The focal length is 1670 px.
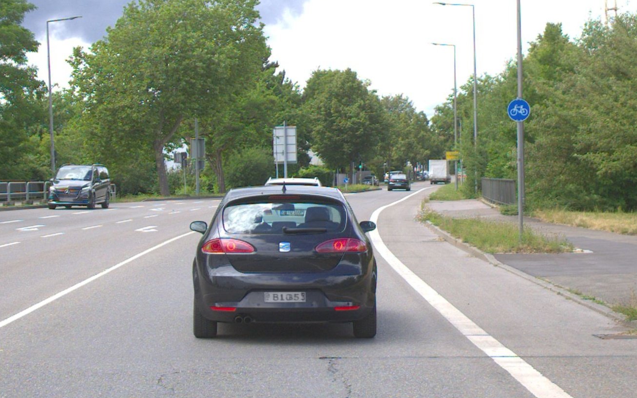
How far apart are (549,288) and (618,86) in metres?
25.0

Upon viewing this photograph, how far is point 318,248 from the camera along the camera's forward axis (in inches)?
581

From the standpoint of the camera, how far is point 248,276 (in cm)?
1481

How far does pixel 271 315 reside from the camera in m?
14.6

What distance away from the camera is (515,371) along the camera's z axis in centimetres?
1343

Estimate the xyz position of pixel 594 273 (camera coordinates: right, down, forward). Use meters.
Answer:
(4.25, 1.14, 25.89)

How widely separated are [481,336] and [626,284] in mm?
7281

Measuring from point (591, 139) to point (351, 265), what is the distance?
32668 mm

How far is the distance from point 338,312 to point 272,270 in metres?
0.69

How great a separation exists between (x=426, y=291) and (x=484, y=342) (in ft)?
21.8

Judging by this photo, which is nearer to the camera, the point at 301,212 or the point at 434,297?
the point at 301,212

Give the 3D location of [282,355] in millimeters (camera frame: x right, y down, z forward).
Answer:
(-316, 1356, 14555)

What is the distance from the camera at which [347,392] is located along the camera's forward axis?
12.0 meters

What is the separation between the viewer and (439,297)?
21475 millimetres

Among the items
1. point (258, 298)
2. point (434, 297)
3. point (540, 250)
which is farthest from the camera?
point (540, 250)

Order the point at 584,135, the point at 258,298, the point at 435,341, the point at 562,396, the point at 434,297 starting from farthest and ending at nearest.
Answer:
1. the point at 584,135
2. the point at 434,297
3. the point at 435,341
4. the point at 258,298
5. the point at 562,396

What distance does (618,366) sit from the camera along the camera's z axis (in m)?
13.8

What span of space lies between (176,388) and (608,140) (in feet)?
117

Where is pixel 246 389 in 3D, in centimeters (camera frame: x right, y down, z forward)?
(-52, 137, 1206)

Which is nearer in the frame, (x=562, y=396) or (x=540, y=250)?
(x=562, y=396)

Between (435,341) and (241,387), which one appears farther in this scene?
(435,341)

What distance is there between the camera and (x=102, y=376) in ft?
42.1

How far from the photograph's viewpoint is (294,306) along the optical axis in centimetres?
1463
